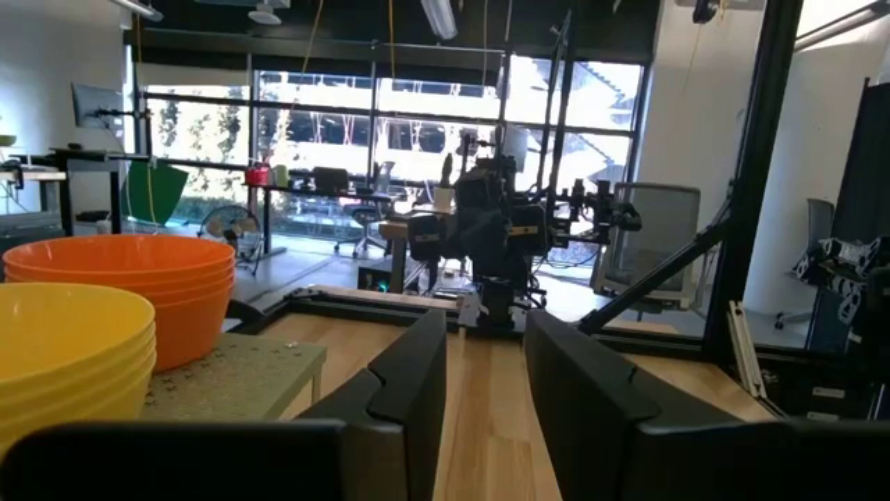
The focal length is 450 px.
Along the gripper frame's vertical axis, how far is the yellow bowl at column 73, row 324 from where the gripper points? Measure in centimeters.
down by 4.4
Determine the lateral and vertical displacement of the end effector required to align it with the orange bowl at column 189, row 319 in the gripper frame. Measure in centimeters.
left by 16.1, down by 6.9
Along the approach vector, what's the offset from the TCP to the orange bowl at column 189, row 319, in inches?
5.3
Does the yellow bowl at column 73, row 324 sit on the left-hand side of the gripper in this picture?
Yes
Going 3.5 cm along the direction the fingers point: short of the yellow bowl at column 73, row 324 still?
Yes
